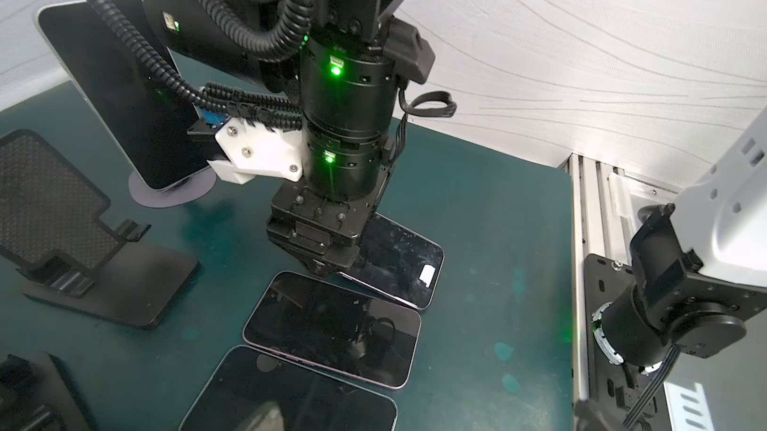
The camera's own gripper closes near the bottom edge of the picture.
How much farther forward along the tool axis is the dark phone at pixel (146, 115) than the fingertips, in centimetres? Approx. 23.9 cm.
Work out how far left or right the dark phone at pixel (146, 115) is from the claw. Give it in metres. Should be 0.247 m to the left.
